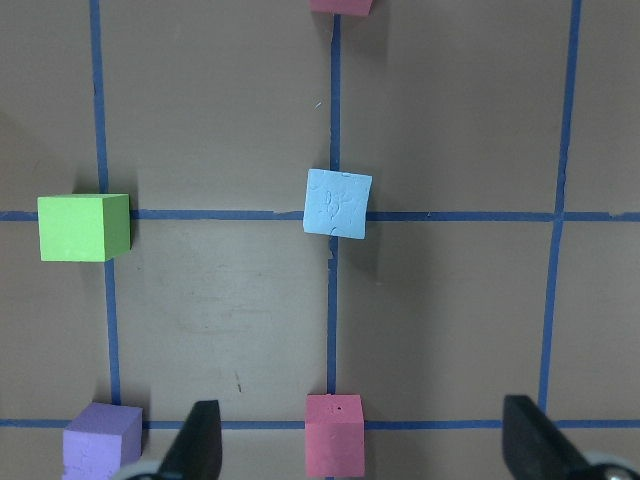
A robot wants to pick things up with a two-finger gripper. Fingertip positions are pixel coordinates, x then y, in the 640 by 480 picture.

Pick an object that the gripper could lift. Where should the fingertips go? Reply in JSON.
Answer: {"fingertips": [[87, 184], [90, 265]]}

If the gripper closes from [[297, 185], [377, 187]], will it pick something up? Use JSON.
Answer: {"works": true}

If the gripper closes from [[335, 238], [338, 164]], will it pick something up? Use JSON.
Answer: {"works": true}

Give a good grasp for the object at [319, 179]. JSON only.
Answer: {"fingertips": [[295, 197], [374, 207]]}

